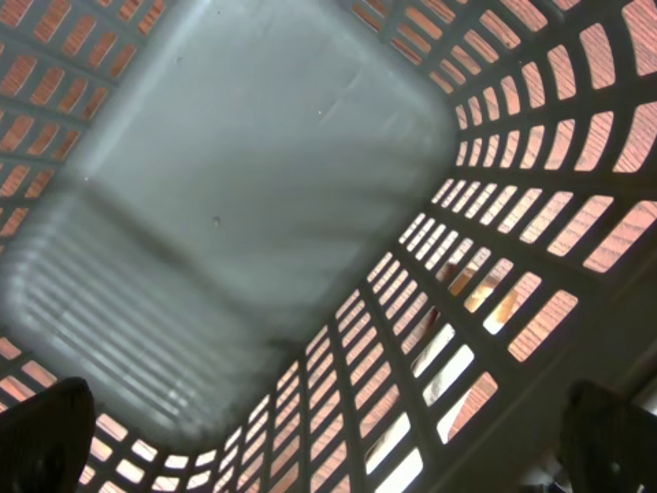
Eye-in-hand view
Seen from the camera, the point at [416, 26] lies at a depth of 27.6 cm.
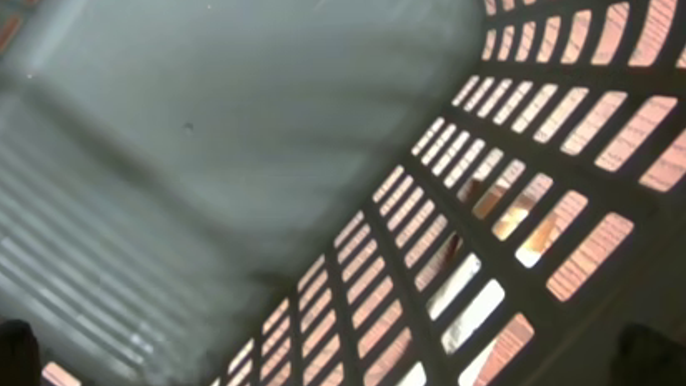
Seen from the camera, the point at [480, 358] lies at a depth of 15.8 cm.
